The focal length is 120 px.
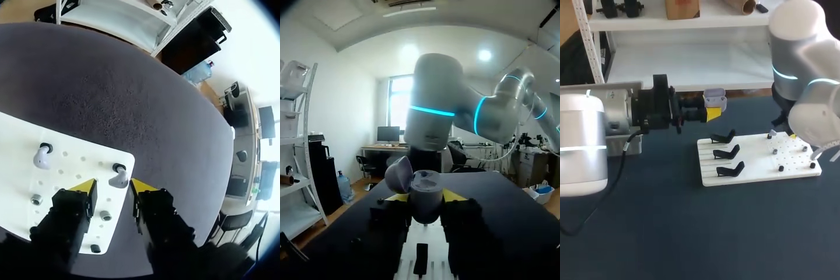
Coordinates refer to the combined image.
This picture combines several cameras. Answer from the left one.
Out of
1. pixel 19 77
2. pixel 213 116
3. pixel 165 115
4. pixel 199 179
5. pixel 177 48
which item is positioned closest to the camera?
pixel 19 77

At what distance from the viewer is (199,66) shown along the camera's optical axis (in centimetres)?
115.1

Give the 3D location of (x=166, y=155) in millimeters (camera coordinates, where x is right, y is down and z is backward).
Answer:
(39, 23, -178)

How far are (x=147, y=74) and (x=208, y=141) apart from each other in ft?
0.614

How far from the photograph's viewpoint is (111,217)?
0.126 metres

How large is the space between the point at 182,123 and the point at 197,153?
0.066m

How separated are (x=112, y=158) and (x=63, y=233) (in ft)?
0.313

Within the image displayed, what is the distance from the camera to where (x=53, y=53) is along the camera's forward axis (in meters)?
0.108

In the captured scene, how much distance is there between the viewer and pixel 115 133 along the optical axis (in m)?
0.143

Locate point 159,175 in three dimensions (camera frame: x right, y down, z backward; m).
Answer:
(0.029, 0.051, -0.169)

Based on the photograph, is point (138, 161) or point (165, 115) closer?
point (138, 161)

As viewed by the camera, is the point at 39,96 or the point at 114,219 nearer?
the point at 39,96

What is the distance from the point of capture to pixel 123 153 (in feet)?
0.459

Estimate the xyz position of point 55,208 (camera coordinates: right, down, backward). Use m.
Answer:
(-0.053, 0.046, -0.058)

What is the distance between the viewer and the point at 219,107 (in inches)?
72.98

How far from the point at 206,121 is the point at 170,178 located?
15.5 cm

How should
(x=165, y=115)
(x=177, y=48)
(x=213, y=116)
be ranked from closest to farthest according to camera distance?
(x=165, y=115) < (x=213, y=116) < (x=177, y=48)

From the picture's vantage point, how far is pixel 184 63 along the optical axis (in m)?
1.178

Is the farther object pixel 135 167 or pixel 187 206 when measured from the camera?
pixel 187 206

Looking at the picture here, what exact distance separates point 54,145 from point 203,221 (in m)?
0.356

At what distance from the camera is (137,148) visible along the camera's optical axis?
0.512ft

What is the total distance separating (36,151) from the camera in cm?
9.2

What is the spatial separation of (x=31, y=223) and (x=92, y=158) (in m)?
0.119
